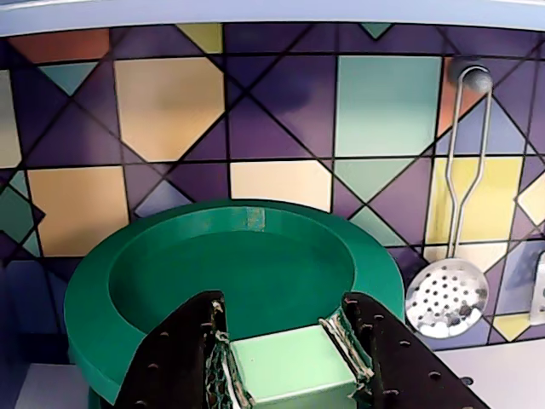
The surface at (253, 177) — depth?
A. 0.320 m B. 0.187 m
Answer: A.
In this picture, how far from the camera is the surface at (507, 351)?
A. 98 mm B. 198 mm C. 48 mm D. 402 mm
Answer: D.
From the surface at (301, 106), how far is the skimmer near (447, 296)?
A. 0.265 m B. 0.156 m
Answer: B.
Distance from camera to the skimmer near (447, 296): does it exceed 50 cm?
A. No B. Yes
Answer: A.
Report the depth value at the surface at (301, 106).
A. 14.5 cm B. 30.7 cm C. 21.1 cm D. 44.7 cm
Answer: B.
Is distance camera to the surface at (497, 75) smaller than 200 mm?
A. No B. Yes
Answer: A.
